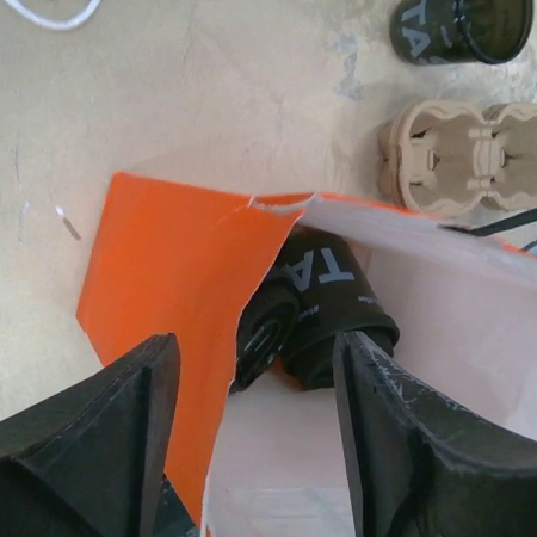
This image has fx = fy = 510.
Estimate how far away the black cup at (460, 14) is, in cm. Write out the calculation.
Physical size ≈ 11.7 cm
Endpoints: (393, 14), (532, 14)
Size in pixels = 532 − 393 = 139 px
Distance = focal length × physical size / size in pixels = 510 × 11.7 / 139 = 42.9 cm
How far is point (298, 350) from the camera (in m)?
0.349
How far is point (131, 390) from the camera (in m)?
0.103
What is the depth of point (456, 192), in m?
0.491
